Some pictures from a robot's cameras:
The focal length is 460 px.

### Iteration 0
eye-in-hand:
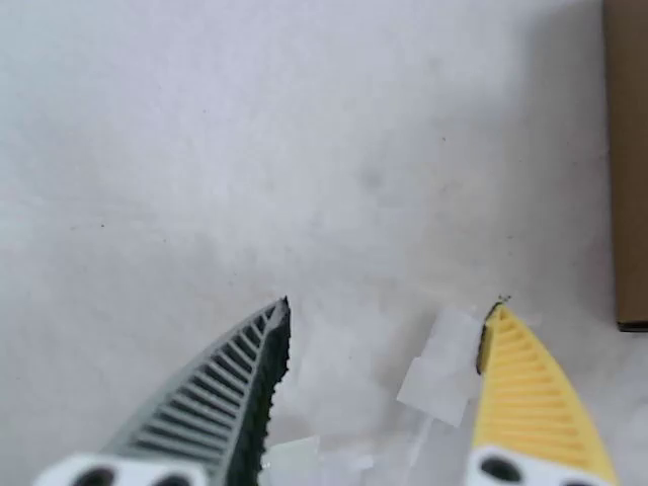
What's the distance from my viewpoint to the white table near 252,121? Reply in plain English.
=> From the lens, the white table near 252,121 is about 8.3 in away.
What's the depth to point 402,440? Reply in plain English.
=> Seen from the camera, point 402,440 lies at a depth of 6.7 in.
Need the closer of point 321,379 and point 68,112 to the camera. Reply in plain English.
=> Out of point 321,379 and point 68,112, closest to the camera is point 321,379.
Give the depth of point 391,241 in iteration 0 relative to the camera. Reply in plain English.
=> By my estimate, point 391,241 in iteration 0 is 7.5 in from the camera.

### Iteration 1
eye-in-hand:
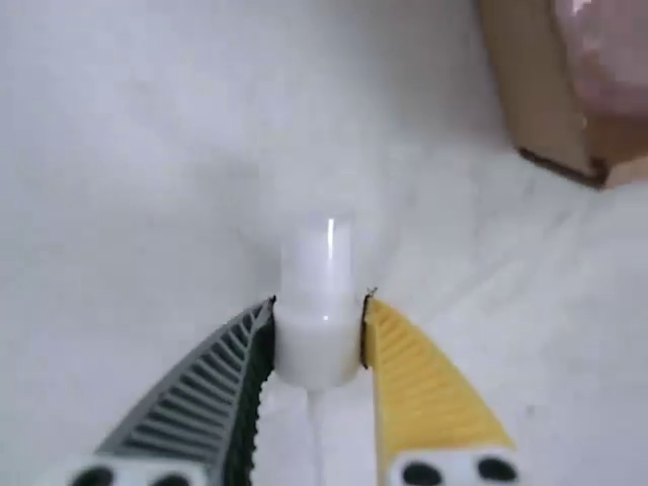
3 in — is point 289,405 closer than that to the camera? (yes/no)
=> No
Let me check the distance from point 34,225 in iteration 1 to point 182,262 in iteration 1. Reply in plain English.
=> The 3D distance between point 34,225 in iteration 1 and point 182,262 in iteration 1 comes to 2.2 in.

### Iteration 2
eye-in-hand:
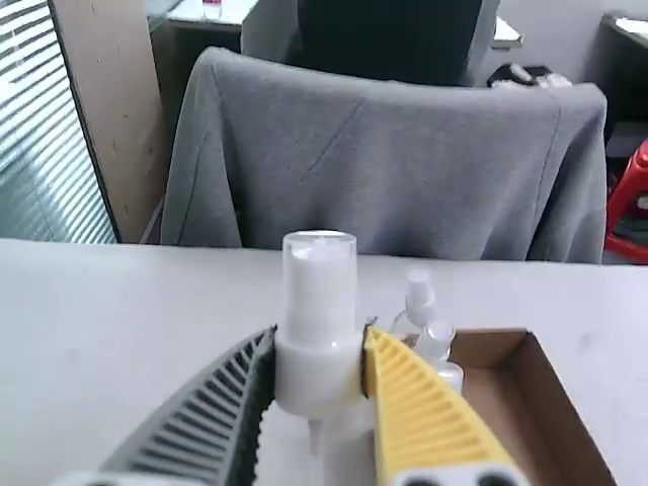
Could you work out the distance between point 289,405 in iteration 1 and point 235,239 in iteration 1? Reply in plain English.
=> A straight line from point 289,405 in iteration 1 to point 235,239 in iteration 1 would be 2.8 in long.

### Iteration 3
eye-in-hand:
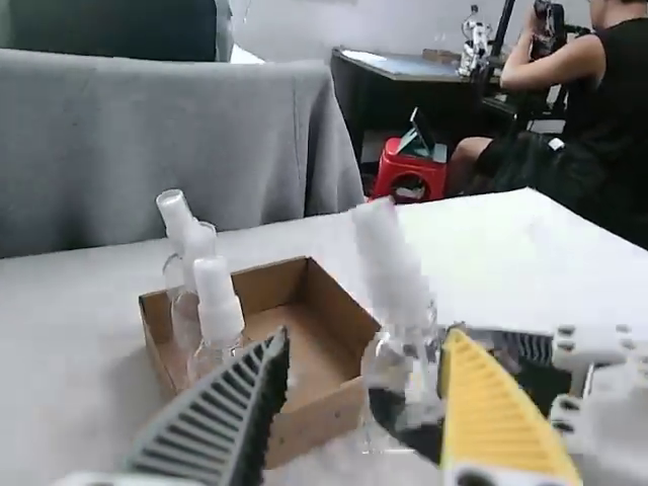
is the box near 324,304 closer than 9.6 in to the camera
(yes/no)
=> No
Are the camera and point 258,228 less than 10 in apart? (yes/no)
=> No
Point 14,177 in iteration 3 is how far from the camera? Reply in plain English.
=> In camera coordinates, point 14,177 in iteration 3 has a depth of 19.1 in.
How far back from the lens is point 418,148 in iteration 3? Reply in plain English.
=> Point 418,148 in iteration 3 appears at a camera distance of 74.3 in.
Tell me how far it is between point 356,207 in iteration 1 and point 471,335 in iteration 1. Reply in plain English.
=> Point 471,335 in iteration 1 lies at a distance from point 356,207 in iteration 1 of about 2.5 in.
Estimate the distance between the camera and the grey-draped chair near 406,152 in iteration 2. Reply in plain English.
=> The distance between the camera and the grey-draped chair near 406,152 in iteration 2 comes out to 21.4 in.
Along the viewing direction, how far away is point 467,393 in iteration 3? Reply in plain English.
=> The image puts point 467,393 in iteration 3 at a depth of 3.9 in.
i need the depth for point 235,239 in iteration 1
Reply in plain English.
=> Seen from the camera, point 235,239 in iteration 1 lies at a depth of 6.4 in.
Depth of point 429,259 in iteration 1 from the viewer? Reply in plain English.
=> Along the camera's viewing axis, point 429,259 in iteration 1 is 6.3 in out.
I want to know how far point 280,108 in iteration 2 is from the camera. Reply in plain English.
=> Point 280,108 in iteration 2 appears at a camera distance of 20.5 in.
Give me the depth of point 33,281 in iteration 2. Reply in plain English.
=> The camera sees point 33,281 in iteration 2 at a depth of 20.2 in.
